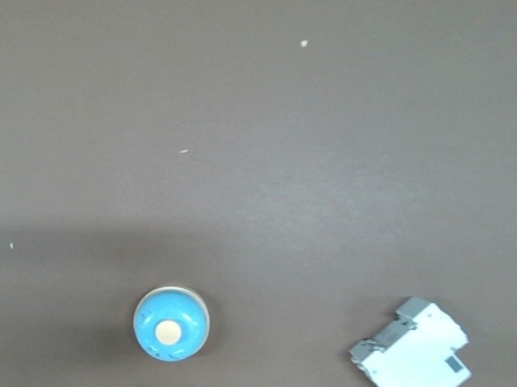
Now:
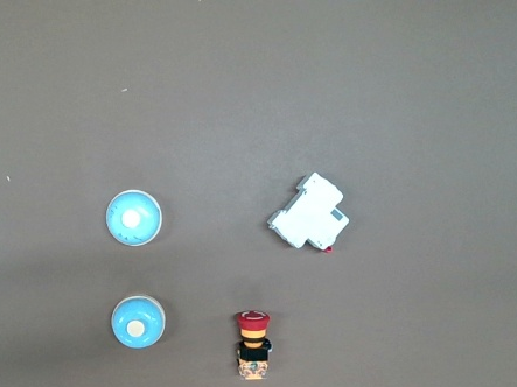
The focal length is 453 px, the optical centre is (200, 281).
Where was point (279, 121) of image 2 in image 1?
[387, 221]
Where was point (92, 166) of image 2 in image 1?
[125, 246]
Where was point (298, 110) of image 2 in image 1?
[415, 209]
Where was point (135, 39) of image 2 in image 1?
[208, 86]
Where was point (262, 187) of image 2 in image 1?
[349, 304]
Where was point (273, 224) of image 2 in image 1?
[362, 363]
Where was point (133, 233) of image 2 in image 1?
[168, 350]
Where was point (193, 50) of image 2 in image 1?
[283, 111]
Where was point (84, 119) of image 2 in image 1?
[124, 183]
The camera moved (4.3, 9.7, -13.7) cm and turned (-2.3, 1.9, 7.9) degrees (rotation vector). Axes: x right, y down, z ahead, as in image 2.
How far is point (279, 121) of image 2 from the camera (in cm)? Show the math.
Match in image 1: (387, 221)
Lens distortion: small
With the camera's turn undone = (387, 221) rotated by (2.3, -1.9, -7.9) degrees = (360, 179)
Parallax in x = 360 - 279 = 81 px
Pixels from centre = 360 - 200 = 160 px
Depth = (focal length * move right - pixels from centre * move ahead) / parallax = (453 * 4.3 - 160 * (-13.7)) / 81 = (1947.9 - (-2192)) / 81 = 4139.9 / 81 = 51.1 cm
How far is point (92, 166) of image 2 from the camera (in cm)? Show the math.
Match in image 1: (125, 246)
Lens distortion: small
With the camera's turn undone = (125, 246) rotated by (2.3, -1.9, -7.9) degrees = (104, 239)
Parallax in y = 239 - 166 = 73 px
Pixels from centre = 239 - 281 = -42 px
Depth = (focal length * move down - pixels from centre * move ahead) / parallax = (453 * 9.7 - (-42) * (-13.7)) / 73 = (4394.1 - 575.4) / 73 = 3818.7 / 73 = 52.3 cm
